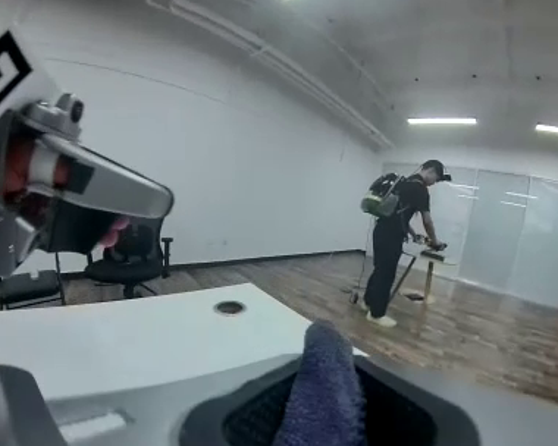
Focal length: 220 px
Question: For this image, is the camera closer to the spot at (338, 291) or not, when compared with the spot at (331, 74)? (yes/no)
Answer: Yes

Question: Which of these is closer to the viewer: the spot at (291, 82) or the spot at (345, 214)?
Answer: That would be the spot at (291, 82).

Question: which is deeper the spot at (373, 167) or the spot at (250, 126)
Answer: The spot at (373, 167), it's more distant.

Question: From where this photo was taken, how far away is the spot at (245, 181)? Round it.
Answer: I'd say 10ft.

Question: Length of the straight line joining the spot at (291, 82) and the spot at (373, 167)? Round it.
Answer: I get 9ft.

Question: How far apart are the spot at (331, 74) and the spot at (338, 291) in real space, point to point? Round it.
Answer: I'd say 11ft.

